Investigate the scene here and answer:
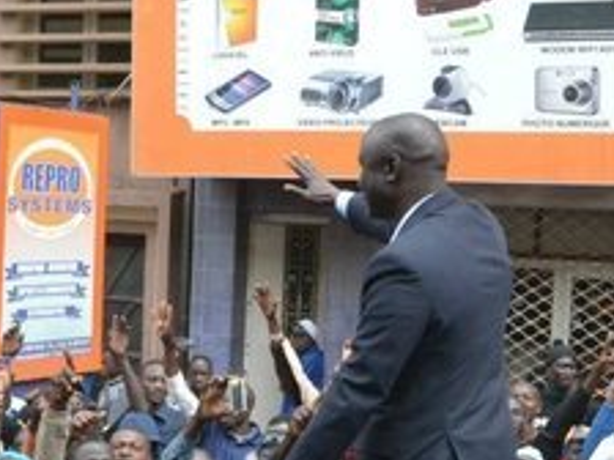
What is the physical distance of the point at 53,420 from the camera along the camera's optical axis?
6.10m

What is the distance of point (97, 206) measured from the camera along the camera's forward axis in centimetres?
1009

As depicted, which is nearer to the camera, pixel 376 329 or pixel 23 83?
pixel 376 329

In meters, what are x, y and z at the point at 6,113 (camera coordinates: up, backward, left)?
(0.65, -8.97, 1.66)

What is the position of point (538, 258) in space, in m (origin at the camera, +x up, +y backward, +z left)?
(-0.23, -12.94, -1.81)

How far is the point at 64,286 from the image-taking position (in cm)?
952

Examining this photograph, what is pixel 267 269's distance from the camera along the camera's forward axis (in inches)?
541

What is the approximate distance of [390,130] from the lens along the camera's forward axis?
4.11 m

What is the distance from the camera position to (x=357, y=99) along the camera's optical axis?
12.4 metres

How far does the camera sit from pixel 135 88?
13145 millimetres

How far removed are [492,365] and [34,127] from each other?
5.83 m

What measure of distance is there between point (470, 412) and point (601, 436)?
14.0ft

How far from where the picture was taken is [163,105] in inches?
515

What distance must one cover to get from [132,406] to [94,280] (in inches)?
43.5

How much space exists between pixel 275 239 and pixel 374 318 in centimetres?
995

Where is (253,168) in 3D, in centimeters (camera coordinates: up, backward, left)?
(48, -1274, 42)

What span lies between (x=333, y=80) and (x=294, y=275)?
2.04 metres

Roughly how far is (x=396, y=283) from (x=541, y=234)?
926cm

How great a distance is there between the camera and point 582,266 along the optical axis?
42.0 feet
